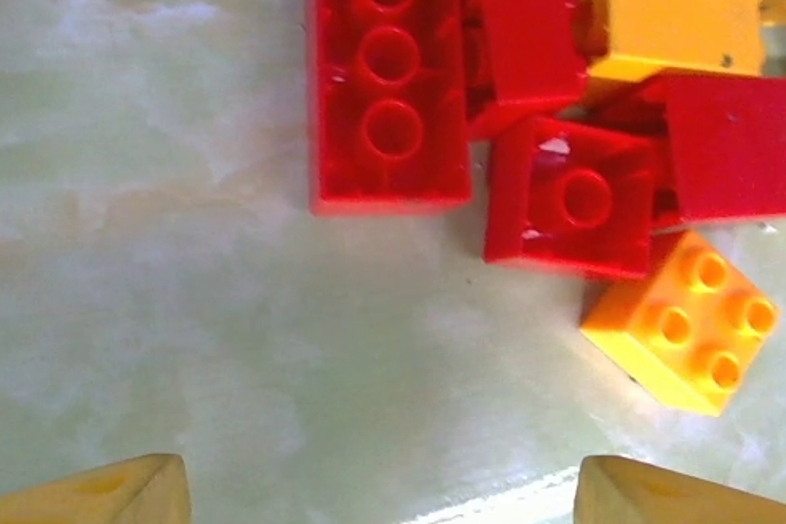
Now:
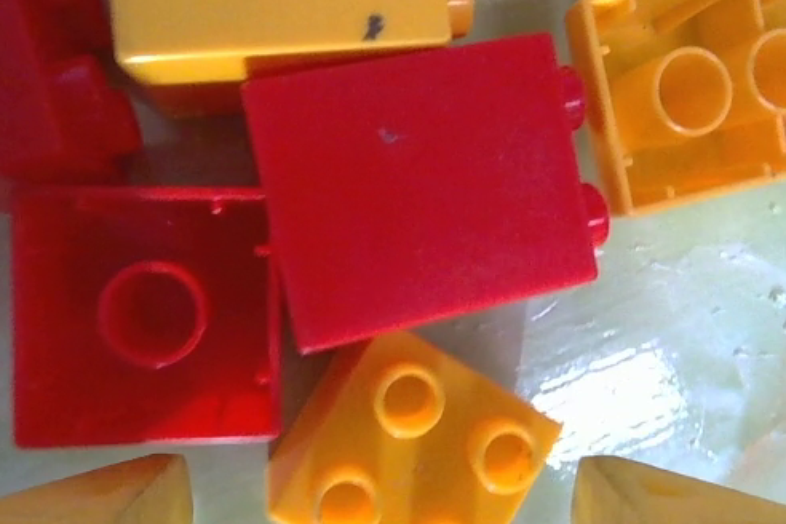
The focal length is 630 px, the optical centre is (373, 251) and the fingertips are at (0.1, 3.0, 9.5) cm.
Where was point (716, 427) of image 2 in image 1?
out of view
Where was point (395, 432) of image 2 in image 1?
[705, 288]
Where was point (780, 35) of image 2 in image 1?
out of view
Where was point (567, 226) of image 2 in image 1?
out of view
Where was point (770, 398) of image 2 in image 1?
out of view
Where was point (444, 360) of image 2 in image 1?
[723, 258]
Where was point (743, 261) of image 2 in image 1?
out of view
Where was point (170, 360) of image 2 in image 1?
[590, 224]
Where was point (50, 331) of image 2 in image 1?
[536, 195]
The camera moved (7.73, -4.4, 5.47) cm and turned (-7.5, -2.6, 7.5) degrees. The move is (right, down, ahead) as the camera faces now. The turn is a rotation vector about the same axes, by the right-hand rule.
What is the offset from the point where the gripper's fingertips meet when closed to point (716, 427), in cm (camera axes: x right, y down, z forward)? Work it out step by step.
Same point in image 1: out of view, so can't triangulate
Estimated depth ≈ 11.6 cm
Right of the camera = (x - centre x) * depth / focal length = (716 - 373) * 11.6 / 630 = 6.3 cm
Down from the camera = (y - centre y) * depth / focal length = (427 - 251) * 11.6 / 630 = 3.2 cm
From the fingertips = (right, down, depth) - fingertips = (6.3, 3.2, 11.6) - (0.1, 3.0, 9.5) = (6.2, 0.2, 2.1) cm
Between the fingers? no
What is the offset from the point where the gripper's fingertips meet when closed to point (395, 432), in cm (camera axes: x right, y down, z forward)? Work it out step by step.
Same point in image 1: (705, 288)
Lens distortion: small
Corrected for the turn = (705, 288) rotated by (7.5, 2.6, -7.5) degrees = (741, 159)
Disparity in x = 741 - 395 = 346 px
Pixels from centre = 741 - 373 = 368 px
Depth = (focal length * move right - pixels from centre * move ahead) / disparity = (630 * 7.73 - 368 * 5.47) / 346 = (4869.9 - 2012.96) / 346 = 2856.94 / 346 = 8.3 cm
Right of the camera = (x - centre x) * depth / focal length = (395 - 373) * 8.3 / 630 = 0.3 cm
Down from the camera = (y - centre y) * depth / focal length = (432 - 251) * 8.3 / 630 = 2.4 cm
From the fingertips = (right, down, depth) - fingertips = (0.3, 2.4, 8.3) - (0.1, 3.0, 9.5) = (0.2, -0.6, -1.2) cm
Between the fingers? maybe
